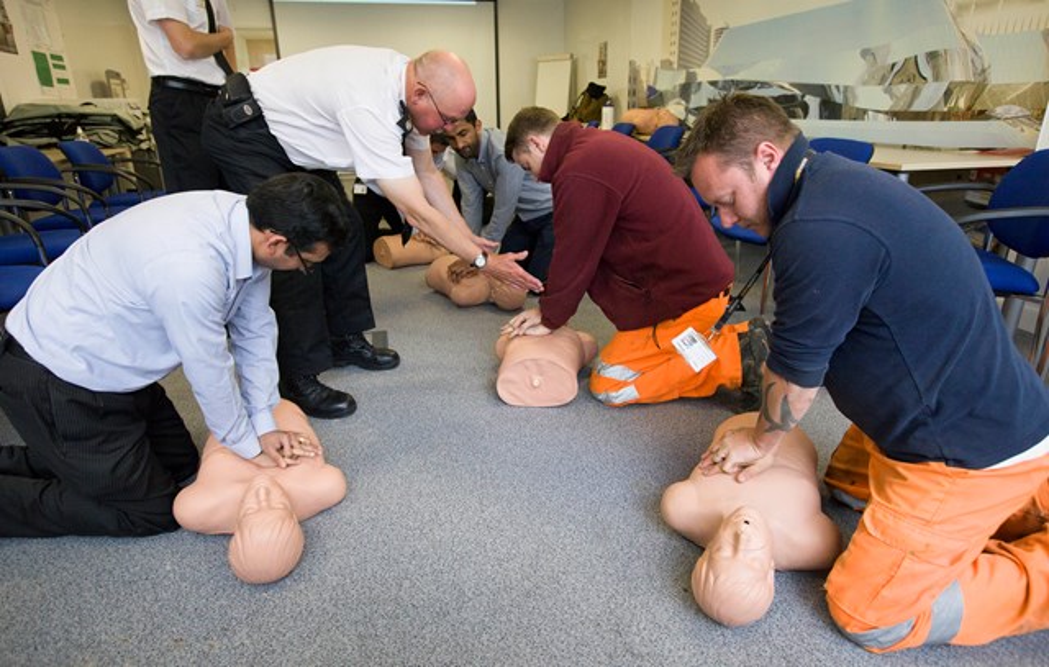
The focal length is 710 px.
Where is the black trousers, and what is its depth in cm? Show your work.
Position in the image: (297, 290)
Opposite edges: (215, 100), (330, 366)
Apparent span = √((330 − 215)² + (366 − 100)²) = 290 px
Real span ≈ 93.6 cm
Depth = focal length × real span ÷ apparent span = 710 × 93.6 ÷ 290 = 229.2 cm
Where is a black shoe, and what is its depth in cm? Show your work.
Position in the image: (753, 361)
Opposite edges: (749, 410), (756, 318)
Apparent span = √((756 − 749)² + (410 − 318)²) = 92 px
Real span ≈ 30.6 cm
Depth = focal length × real span ÷ apparent span = 710 × 30.6 ÷ 92 = 236.2 cm
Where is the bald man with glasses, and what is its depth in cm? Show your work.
Position in the image: (361, 141)
Opposite edges: (338, 417), (351, 46)
Apparent span = √((351 − 338)² + (417 − 46)²) = 371 px
Real span ≈ 113.7 cm
Depth = focal length × real span ÷ apparent span = 710 × 113.7 ÷ 371 = 217.6 cm
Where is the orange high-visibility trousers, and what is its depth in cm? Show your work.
Position in the image: (663, 362)
Opposite edges: (590, 382), (746, 330)
Apparent span = √((746 − 590)² + (382 − 330)²) = 164 px
Real span ≈ 54.9 cm
Depth = focal length × real span ÷ apparent span = 710 × 54.9 ÷ 164 = 237.7 cm
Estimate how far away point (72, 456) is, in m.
1.679
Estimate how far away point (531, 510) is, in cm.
189.5
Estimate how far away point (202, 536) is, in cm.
179.9
